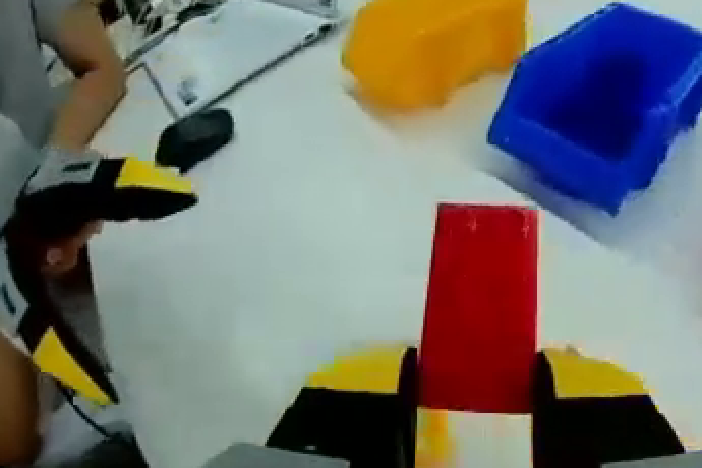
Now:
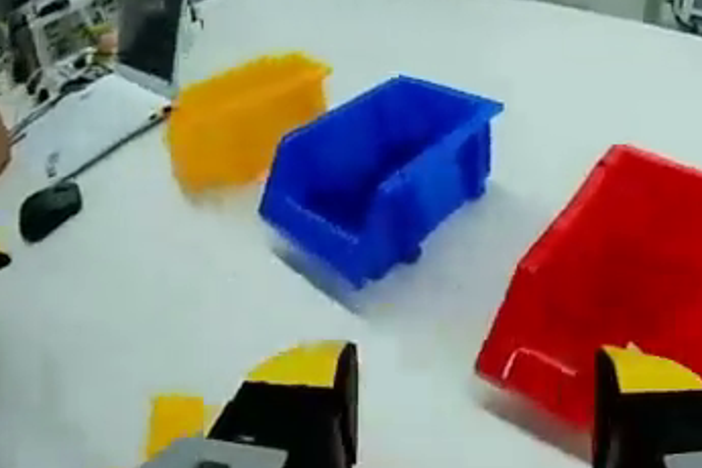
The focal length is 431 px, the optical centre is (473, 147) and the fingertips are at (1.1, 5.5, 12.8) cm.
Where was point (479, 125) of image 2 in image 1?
out of view
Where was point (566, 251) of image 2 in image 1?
out of view
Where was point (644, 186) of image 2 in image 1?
out of view
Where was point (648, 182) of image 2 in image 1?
out of view
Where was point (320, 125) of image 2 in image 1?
[555, 46]
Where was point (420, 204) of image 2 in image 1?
[667, 131]
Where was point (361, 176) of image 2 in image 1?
[596, 100]
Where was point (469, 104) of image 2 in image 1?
[692, 37]
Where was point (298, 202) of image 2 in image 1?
[539, 124]
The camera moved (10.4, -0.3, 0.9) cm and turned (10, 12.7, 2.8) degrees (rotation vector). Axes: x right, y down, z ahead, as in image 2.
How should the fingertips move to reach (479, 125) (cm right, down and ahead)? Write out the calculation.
In image 1: out of view, so can't triangulate
Depth ≈ 31.3 cm
Right of the camera = (x − centre x) × depth / focal length = (479 − 473) × 31.3 / 431 = 0.4 cm
Down from the camera = (y − centre y) × depth / focal length = (125 − 147) × 31.3 / 431 = -1.6 cm
Offset = (right, down, depth) − fingertips = (0.4, -1.6, 31.3) − (1.1, 5.5, 12.8) = (-0.7, -7.1, 18.5) cm
Between the fingers? no
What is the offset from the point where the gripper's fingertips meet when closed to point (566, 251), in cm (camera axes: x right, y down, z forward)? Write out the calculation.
In image 1: out of view, so can't triangulate
Depth ≈ 21.0 cm
Right of the camera ≈ 4.7 cm
Down from the camera ≈ 5.2 cm
Offset = (right, down, depth) − fingertips = (4.7, 5.2, 21.0) − (1.1, 5.5, 12.8) = (3.6, -0.3, 8.2) cm
Between the fingers? no
